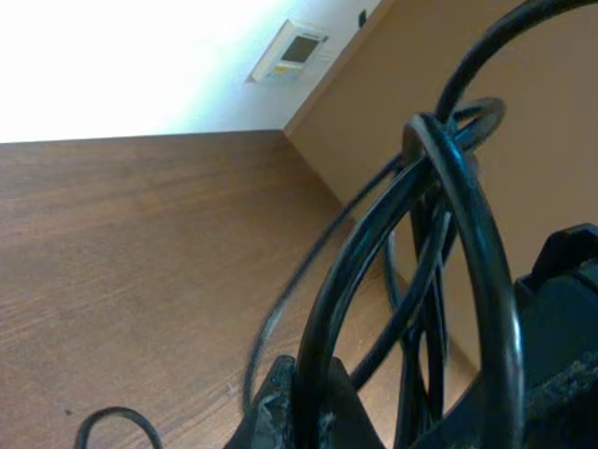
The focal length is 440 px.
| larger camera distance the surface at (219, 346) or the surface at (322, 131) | surface at (322, 131) |
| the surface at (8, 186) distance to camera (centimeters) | 52.0 |
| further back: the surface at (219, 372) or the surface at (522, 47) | surface at (522, 47) |
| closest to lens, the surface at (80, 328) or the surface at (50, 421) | surface at (50, 421) |
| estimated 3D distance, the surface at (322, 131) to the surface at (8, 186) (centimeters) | 64.1 |
